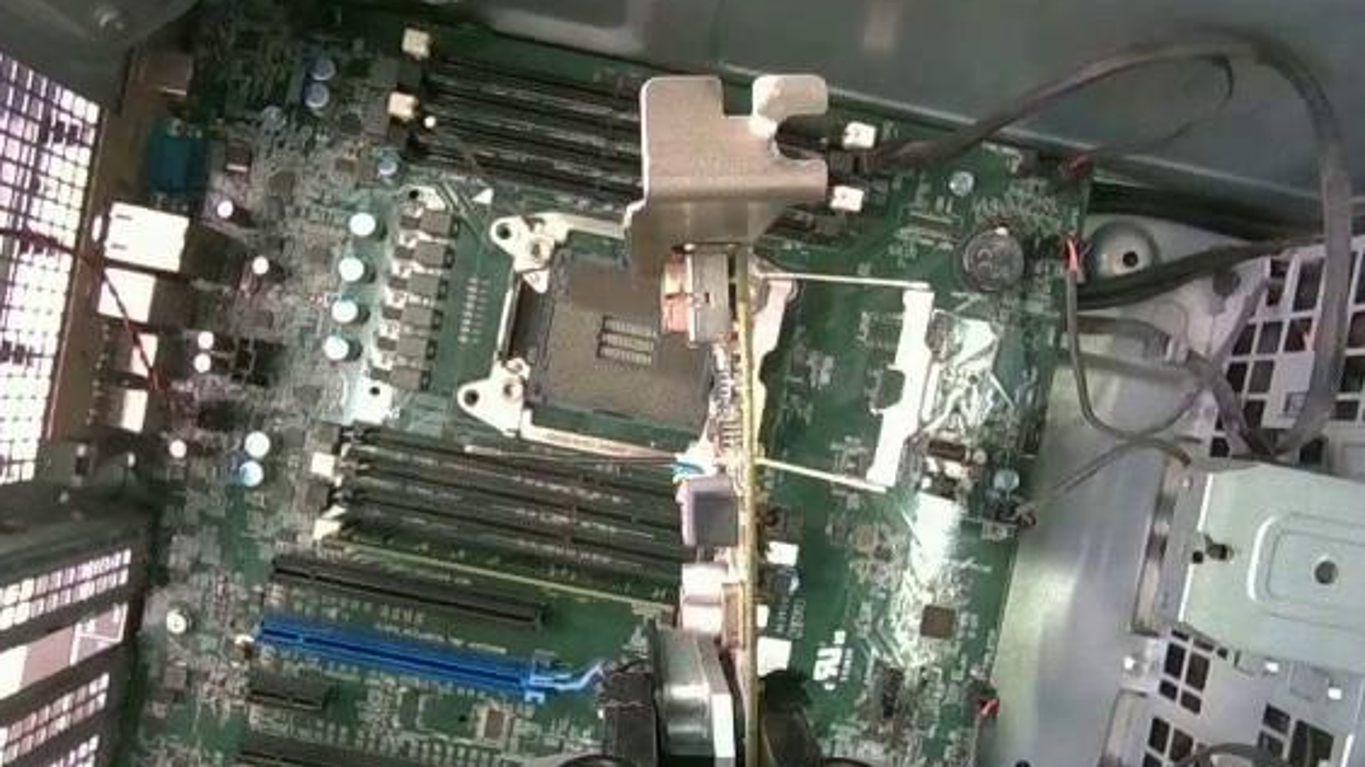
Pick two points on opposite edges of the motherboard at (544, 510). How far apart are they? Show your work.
Actual size ≈ 28.1 cm
Endpoints: (163, 447), (1006, 588)
Size in the image = sqrt((1006 - 163)^2 + (588 - 447)^2) = 855 px
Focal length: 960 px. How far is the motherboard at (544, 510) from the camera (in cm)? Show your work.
Depth = focal length * actual size / size in the image = 960 * 28.1 / 855 = 31.6 cm
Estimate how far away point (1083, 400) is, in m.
0.30
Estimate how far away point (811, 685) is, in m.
0.32
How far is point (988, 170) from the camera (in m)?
0.32
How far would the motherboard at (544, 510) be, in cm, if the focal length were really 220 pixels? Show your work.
Depth = focal length * actual size / size in the image = 220 * 28.1 / 855 = 7.2 cm
